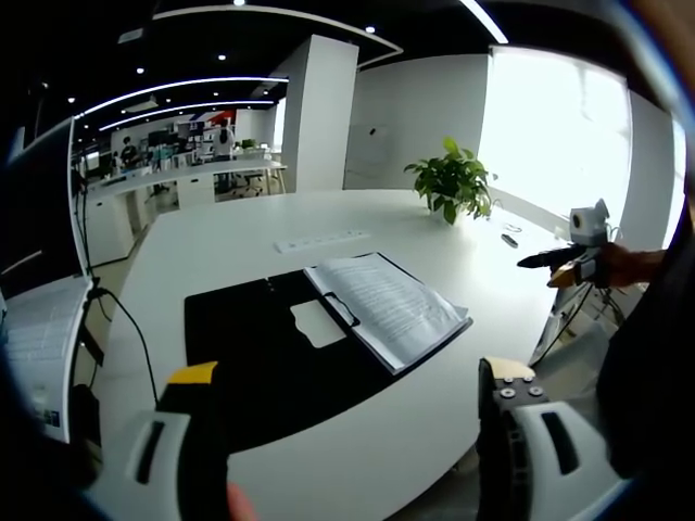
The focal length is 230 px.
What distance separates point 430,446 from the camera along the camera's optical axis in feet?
0.64

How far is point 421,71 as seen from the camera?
2.25 meters

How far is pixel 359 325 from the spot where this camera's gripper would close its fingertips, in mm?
259

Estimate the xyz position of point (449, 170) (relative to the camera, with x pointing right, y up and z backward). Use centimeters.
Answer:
(41.7, 37.8, -85.6)

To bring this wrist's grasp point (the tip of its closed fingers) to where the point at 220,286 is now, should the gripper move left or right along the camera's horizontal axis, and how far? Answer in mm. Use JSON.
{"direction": "left", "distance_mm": 275}

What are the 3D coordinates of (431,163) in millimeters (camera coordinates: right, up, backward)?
(353, 422, -893)

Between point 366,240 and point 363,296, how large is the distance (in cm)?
29.9

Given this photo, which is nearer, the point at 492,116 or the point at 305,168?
the point at 492,116

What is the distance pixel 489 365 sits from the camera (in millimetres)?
85

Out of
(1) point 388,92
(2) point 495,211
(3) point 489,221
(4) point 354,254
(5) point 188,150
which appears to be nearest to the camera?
(4) point 354,254

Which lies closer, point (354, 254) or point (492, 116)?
point (354, 254)

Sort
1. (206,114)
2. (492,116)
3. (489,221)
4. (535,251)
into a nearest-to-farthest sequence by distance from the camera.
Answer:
(535,251), (489,221), (492,116), (206,114)

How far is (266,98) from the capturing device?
5490 millimetres

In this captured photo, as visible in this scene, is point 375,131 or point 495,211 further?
point 375,131

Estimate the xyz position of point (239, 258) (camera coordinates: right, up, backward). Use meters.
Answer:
(-0.278, 0.003, -0.526)

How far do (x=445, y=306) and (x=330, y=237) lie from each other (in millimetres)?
400

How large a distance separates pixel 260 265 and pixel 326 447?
419mm

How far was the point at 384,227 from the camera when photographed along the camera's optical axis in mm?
810

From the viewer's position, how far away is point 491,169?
204.3cm

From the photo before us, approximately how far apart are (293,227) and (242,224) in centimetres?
18.7

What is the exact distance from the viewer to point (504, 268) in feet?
2.07

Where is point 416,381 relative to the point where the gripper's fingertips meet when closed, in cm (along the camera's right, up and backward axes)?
(9.1, -11.6, -17.0)

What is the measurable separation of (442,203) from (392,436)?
857 millimetres

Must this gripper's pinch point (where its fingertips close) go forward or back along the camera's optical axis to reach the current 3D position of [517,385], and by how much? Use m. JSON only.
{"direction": "back", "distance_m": 0.054}

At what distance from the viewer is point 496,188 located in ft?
6.70

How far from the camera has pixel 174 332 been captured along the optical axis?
292 millimetres

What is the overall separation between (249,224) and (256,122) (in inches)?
280.70
